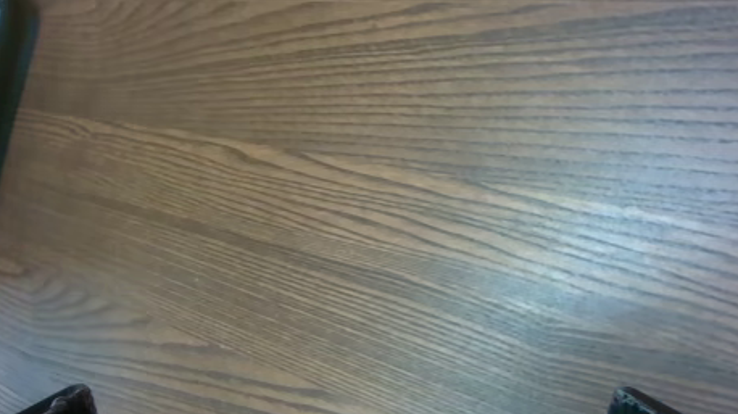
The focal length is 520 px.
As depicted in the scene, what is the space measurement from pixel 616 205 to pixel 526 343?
0.315 ft

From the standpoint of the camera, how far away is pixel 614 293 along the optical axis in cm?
29.9

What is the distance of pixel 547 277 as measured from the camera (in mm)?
315

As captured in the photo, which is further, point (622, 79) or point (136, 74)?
point (136, 74)

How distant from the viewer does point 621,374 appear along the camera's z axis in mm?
291

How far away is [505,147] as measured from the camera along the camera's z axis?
0.336 meters

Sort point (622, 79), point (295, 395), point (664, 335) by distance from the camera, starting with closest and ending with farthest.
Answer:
point (664, 335) < point (622, 79) < point (295, 395)

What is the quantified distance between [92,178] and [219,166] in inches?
6.21

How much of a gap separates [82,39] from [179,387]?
1.210 ft

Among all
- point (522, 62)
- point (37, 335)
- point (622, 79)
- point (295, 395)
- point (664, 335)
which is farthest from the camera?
point (37, 335)

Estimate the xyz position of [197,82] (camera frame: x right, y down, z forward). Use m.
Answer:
(-0.151, -0.109, 0.455)

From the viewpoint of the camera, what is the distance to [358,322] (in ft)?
1.180

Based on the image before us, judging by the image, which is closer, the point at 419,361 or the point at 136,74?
the point at 419,361

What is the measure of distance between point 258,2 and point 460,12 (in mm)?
176

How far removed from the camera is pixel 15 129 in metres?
0.559

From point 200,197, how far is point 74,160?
173 millimetres

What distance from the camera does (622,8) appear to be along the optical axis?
320 millimetres

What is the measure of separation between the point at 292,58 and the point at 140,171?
17.7 centimetres

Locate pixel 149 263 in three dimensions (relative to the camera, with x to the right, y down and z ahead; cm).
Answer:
(-19.3, 5.0, 44.8)

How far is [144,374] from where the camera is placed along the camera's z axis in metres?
0.433

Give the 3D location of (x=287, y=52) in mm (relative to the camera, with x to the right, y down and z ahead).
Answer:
(-65, -124, 419)

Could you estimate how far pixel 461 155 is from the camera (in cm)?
34.8

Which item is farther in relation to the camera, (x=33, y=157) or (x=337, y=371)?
(x=33, y=157)
